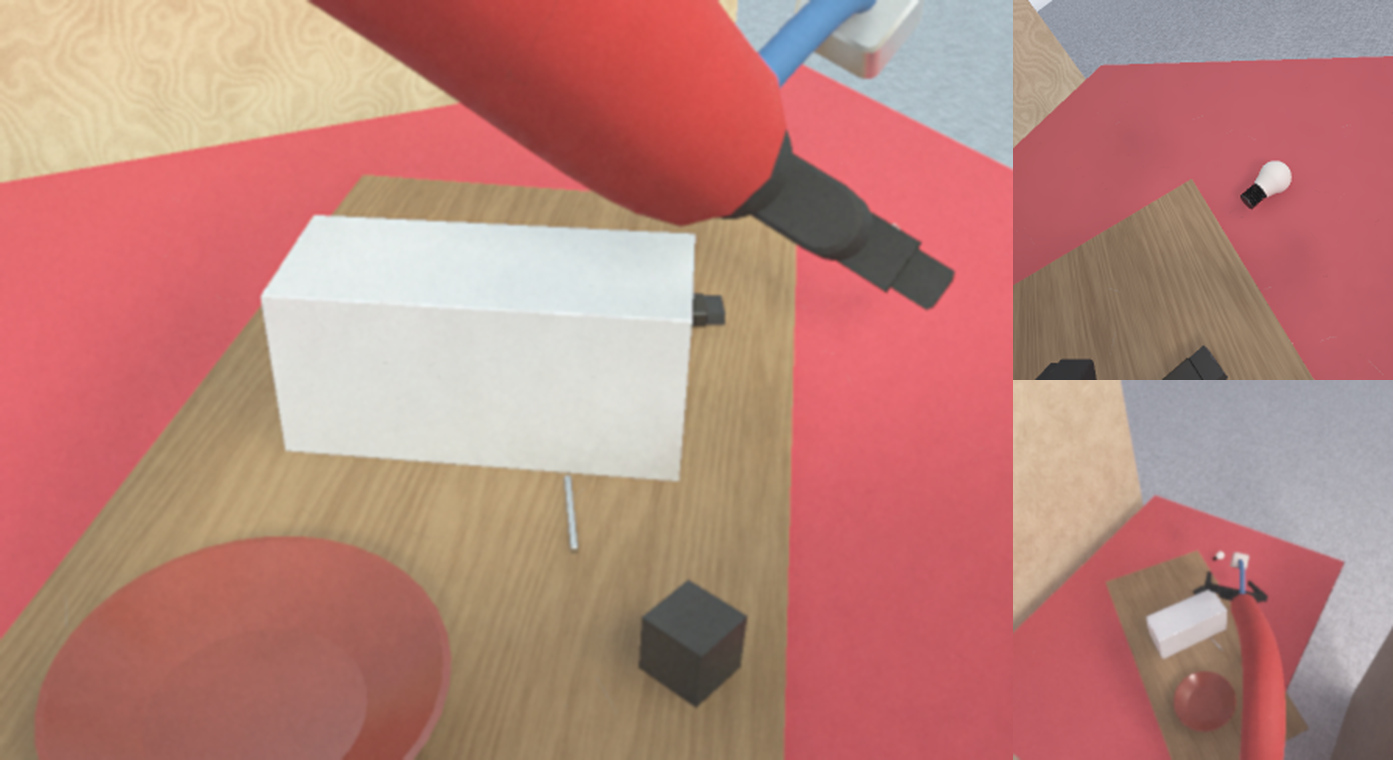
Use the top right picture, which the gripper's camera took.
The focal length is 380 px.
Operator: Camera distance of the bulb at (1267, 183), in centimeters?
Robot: 26.5 centimeters
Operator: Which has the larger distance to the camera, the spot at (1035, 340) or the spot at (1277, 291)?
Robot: The spot at (1035, 340)
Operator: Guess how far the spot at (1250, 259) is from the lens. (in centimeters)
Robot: 24.9 centimeters
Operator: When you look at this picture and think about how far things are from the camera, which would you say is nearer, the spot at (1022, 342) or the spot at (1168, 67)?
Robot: The spot at (1022, 342)
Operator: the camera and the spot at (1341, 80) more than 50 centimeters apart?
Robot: No
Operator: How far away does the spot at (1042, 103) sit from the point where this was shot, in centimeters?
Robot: 62.3 centimeters
